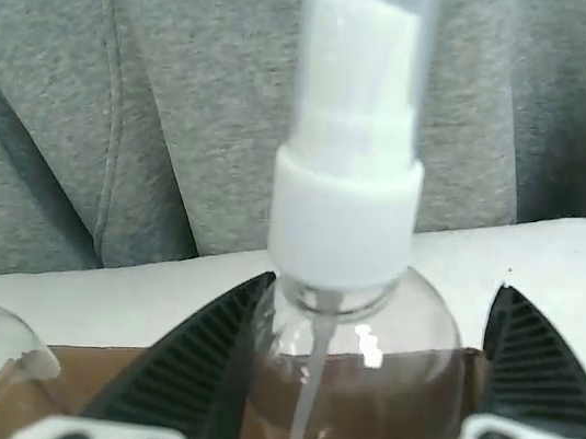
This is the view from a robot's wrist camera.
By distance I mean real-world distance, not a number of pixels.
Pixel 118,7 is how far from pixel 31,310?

approx. 0.168m

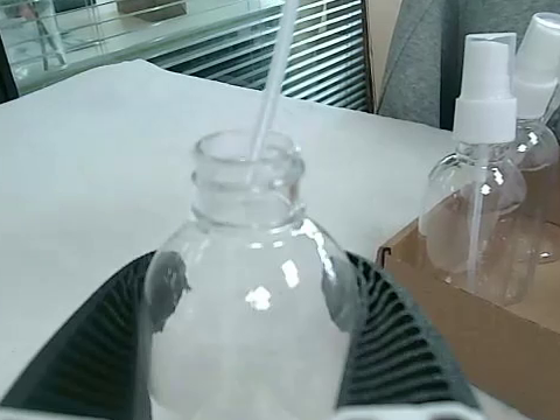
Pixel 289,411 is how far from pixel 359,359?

approx. 0.021m

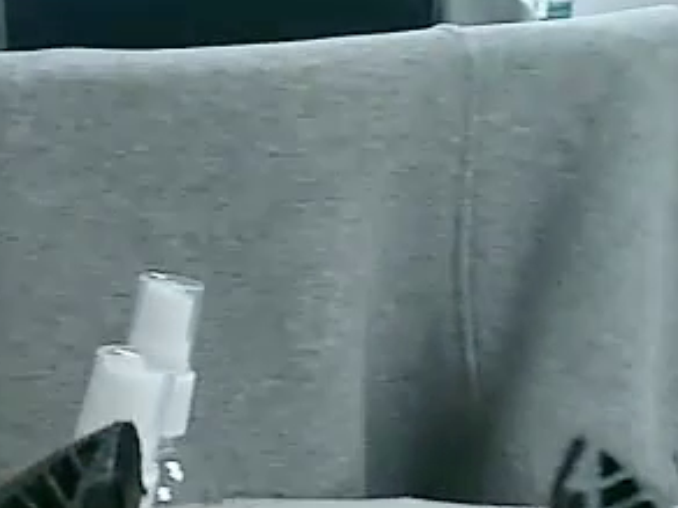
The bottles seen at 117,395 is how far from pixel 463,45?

approx. 0.225m

